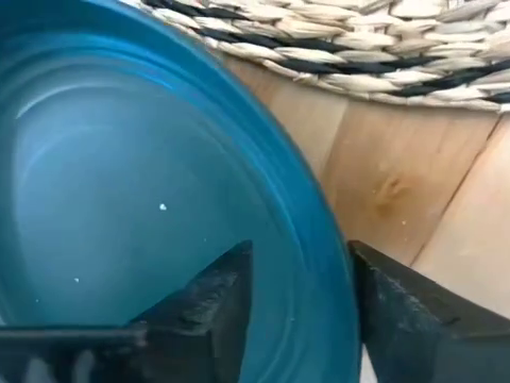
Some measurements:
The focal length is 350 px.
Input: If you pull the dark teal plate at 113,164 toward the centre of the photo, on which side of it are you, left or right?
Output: Right.
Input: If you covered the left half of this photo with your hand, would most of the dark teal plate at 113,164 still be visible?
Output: No.
